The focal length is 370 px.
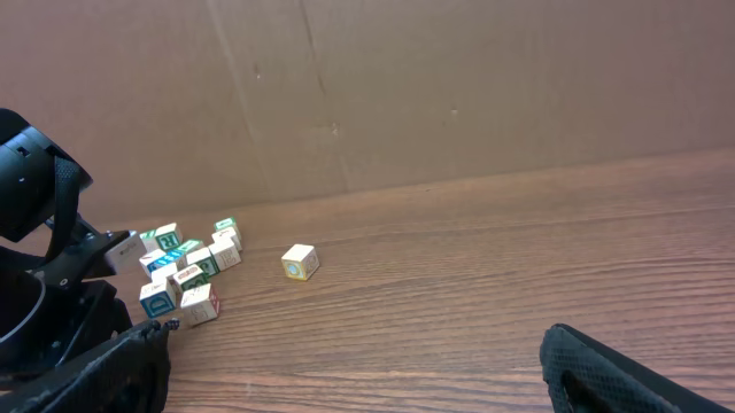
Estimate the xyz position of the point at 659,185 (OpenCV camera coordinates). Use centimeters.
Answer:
(37.9, -2.5, 47.3)

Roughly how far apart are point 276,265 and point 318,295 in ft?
0.329

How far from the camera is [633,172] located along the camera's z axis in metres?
0.516

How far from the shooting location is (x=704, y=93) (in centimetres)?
50.6

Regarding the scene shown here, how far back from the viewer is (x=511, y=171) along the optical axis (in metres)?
0.596

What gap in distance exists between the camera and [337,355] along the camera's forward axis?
332mm

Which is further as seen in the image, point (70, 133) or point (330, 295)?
point (70, 133)

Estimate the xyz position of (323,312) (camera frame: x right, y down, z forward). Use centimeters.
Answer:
(-4.2, 11.2, 38.6)

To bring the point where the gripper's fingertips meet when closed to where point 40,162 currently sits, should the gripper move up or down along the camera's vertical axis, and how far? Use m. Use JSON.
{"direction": "up", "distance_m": 0.062}

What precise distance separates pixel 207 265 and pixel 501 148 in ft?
1.516

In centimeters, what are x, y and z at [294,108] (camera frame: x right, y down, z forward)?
(-11.3, -15.6, 60.2)

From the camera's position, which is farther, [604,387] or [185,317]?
[185,317]

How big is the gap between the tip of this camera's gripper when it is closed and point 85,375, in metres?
0.058

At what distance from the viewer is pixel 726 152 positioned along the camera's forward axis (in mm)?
516

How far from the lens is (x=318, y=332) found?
362 millimetres

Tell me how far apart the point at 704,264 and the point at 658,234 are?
0.055 metres

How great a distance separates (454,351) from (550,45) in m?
0.433

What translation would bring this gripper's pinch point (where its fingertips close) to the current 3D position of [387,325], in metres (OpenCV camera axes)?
(0.022, 0.078, 0.256)

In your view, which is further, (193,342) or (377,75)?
(377,75)

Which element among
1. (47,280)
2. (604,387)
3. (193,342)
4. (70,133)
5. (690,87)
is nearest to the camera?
(604,387)

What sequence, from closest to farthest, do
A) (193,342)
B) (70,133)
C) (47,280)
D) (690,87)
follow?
(47,280), (193,342), (690,87), (70,133)

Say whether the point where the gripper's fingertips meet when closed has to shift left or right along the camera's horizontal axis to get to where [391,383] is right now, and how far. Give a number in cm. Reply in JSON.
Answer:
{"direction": "right", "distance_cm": 2.1}

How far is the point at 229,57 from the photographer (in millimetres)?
580

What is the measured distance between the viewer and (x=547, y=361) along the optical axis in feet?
0.312

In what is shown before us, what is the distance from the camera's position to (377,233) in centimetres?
50.8

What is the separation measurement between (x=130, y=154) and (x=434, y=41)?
0.588 metres

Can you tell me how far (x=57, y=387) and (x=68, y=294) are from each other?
10.88 inches
